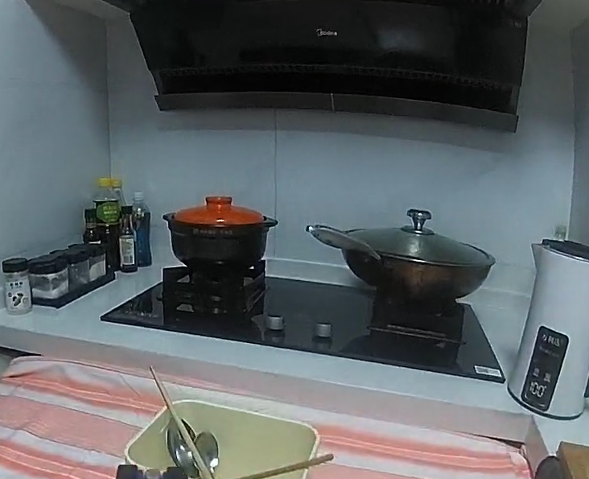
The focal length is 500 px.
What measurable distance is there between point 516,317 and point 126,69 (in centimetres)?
121.2

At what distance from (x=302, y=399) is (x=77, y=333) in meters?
0.421

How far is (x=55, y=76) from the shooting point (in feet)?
3.516

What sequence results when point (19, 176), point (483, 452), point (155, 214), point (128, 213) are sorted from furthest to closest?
point (155, 214) → point (128, 213) → point (19, 176) → point (483, 452)

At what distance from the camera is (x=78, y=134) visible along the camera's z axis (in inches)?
46.75

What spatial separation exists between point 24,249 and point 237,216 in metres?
0.483

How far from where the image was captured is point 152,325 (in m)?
0.873

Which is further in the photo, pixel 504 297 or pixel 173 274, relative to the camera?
pixel 504 297

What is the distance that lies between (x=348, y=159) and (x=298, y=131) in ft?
0.476

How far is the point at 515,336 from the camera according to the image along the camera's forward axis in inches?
39.24

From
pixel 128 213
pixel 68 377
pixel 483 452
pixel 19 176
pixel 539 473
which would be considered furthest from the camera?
pixel 128 213

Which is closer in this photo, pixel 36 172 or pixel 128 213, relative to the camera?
pixel 36 172

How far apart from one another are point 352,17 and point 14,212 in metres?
0.849

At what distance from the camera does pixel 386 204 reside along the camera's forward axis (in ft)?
4.104

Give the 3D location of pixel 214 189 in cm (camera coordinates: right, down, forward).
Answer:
(-21.1, -13.6, 132.6)

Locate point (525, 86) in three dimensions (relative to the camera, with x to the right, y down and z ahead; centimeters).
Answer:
(61.0, -40.8, 113.0)

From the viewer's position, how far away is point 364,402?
2.316ft

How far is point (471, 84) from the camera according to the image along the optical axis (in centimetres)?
104.2

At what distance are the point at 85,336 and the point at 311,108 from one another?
2.436 feet

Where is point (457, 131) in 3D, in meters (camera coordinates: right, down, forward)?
(0.420, -0.280, 1.187)

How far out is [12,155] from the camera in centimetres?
94.1

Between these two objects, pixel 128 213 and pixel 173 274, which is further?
pixel 128 213

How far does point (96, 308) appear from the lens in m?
0.955
